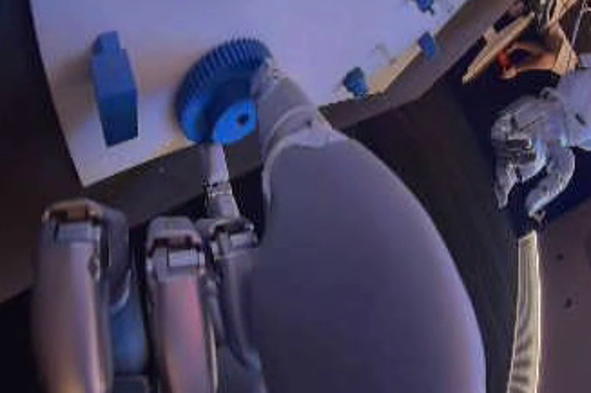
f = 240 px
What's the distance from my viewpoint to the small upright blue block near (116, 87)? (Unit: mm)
63 mm.

